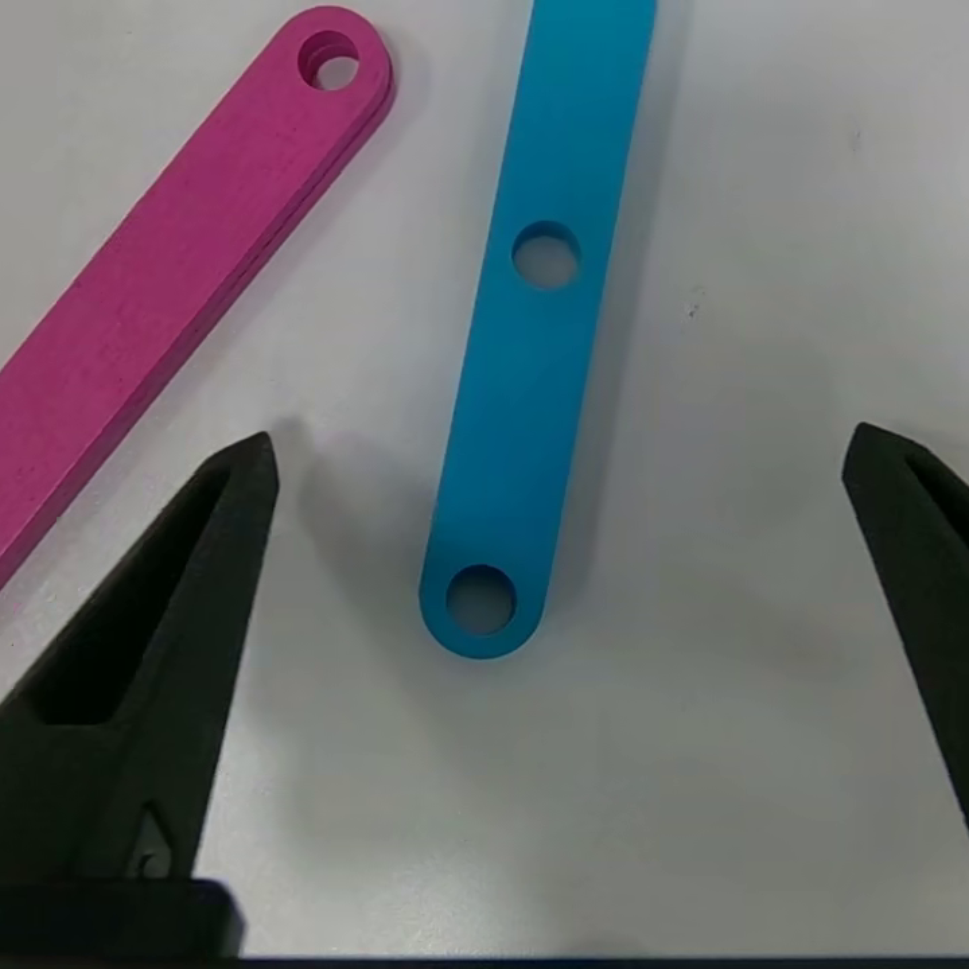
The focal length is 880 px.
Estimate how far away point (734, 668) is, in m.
0.132
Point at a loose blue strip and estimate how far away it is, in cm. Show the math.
Location: (528, 351)
Opposite edges: (472, 312), (595, 335)
Apparent size = √((595 − 472)² + (335 − 312)²) = 125 px
True size ≈ 1.8 cm
Depth = focal length × true size / apparent size = 880 × 1.8 / 125 = 12.7 cm
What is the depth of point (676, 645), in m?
0.133
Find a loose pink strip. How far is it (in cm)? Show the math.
Location: (97, 351)
Opposite edges: (40, 321), (147, 408)
Apparent size = √((147 − 40)² + (408 − 321)²) = 138 px
True size ≈ 2.0 cm
Depth = focal length × true size / apparent size = 880 × 2.0 / 138 = 12.8 cm
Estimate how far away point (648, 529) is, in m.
0.134
